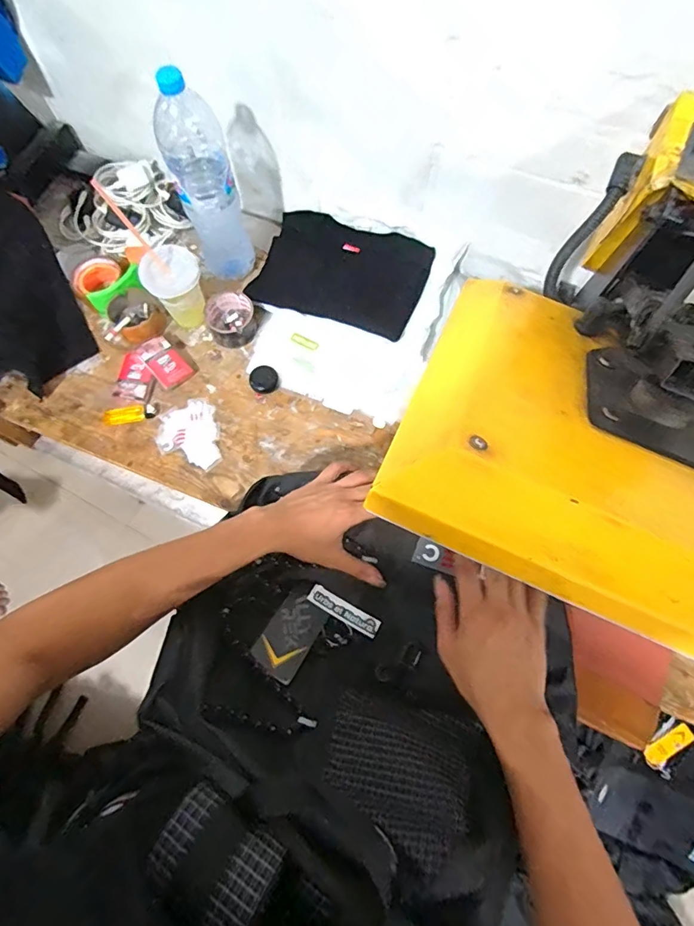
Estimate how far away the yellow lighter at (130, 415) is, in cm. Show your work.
Endpoints: (102, 420), (157, 409)
Real size: about 9.1 cm
Size in the image = sqrt((157 - 102)^2 + (420 - 409)^2) = 56 px
Focal length: about 470 px
Distance = focal length * real size / size in the image = 470 * 9.1 / 56 = 76.4 cm
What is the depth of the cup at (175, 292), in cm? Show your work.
Endpoints: (143, 255), (203, 322)
Real size: about 14.6 cm
Size in the image = sqrt((203 - 143)^2 + (322 - 255)^2) = 90 px
Distance = focal length * real size / size in the image = 470 * 14.6 / 90 = 76.2 cm
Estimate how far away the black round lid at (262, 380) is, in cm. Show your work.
Endpoints: (248, 380), (279, 380)
Real size: about 5.1 cm
Size in the image = 279 - 248 = 31 px
Distance = focal length * real size / size in the image = 470 * 5.1 / 31 = 77.3 cm
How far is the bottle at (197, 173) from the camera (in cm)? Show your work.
Endpoints: (160, 67), (245, 276)
Real size: about 34.2 cm
Size in the image = sqrt((245 - 160)^2 + (276 - 67)^2) = 226 px
Distance = focal length * real size / size in the image = 470 * 34.2 / 226 = 71.1 cm
